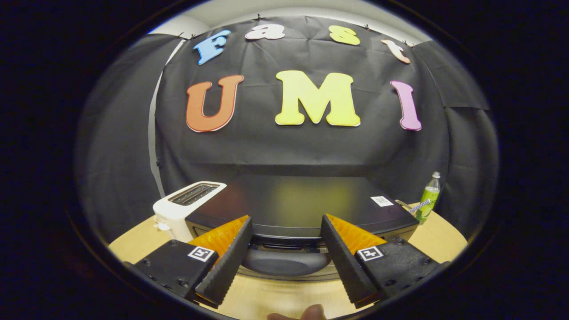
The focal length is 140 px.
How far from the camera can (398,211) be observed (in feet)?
0.50

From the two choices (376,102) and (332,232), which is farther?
(376,102)

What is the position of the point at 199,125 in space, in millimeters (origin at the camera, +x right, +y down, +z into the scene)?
(-395, -188, 527)

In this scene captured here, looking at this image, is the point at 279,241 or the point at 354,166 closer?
the point at 279,241

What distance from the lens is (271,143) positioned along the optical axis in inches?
20.79

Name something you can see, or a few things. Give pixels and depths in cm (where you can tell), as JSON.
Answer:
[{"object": "toaster oven", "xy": [306, 200], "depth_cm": 22.3}, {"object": "green bottle", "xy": [430, 195]}, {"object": "white toaster", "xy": [184, 206], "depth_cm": 20.9}]

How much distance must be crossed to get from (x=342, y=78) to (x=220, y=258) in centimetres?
73.0

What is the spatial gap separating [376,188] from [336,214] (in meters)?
0.14

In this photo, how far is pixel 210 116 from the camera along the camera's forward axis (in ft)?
1.72

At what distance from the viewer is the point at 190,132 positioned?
1.743 ft

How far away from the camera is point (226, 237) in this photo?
0.09m

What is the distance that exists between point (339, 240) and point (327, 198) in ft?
0.46

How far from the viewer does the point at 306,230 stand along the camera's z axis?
144 mm

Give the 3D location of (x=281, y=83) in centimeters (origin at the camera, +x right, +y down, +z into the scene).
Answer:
(-3.0, -38.1, 51.8)

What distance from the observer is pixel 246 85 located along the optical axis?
51.7 centimetres

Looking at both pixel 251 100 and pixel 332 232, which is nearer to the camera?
pixel 332 232

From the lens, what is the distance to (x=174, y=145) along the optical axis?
0.54 m

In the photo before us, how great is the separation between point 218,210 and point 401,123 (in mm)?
727
